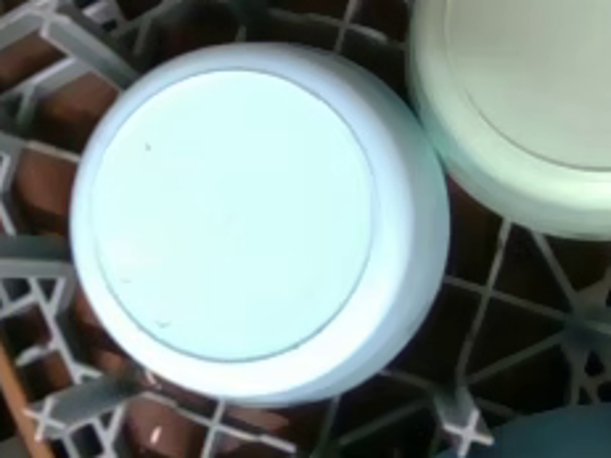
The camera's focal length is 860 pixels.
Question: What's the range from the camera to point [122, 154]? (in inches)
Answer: 9.4 inches

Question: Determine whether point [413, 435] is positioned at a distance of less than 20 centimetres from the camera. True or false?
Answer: false

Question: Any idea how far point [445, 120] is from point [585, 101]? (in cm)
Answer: 3.5 centimetres

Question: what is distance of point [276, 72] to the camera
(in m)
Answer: 0.234 metres

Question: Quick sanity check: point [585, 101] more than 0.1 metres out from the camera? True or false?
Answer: true

